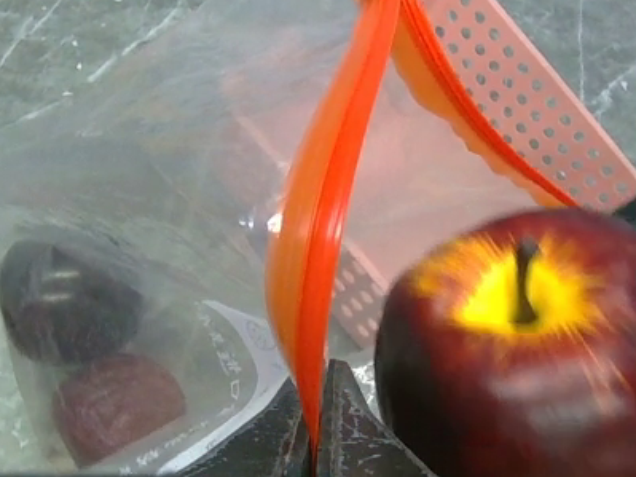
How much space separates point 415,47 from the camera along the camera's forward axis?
0.135 m

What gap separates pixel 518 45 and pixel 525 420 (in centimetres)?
36.1

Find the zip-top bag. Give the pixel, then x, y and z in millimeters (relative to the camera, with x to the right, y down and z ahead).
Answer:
(147, 118), at (-102, -71, 391)

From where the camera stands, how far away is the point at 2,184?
0.346m

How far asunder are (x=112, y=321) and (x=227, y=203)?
0.333 ft

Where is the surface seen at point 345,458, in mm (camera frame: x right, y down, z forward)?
(4, 30, 83)

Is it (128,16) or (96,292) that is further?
(128,16)

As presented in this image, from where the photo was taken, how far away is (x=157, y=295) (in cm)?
34.8

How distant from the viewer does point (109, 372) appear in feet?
1.031

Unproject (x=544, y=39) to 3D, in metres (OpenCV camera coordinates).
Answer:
(0.199, -0.174, 0.553)

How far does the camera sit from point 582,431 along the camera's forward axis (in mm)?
103

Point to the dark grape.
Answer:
(67,295)

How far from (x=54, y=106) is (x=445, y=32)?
262mm

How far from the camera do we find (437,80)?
0.138 meters

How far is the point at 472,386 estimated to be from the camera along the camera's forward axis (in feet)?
0.364

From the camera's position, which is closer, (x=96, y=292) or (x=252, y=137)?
(x=96, y=292)

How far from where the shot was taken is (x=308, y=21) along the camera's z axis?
0.462 meters

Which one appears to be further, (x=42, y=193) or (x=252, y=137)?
(x=252, y=137)

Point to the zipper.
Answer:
(322, 198)

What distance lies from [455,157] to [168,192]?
0.199 m
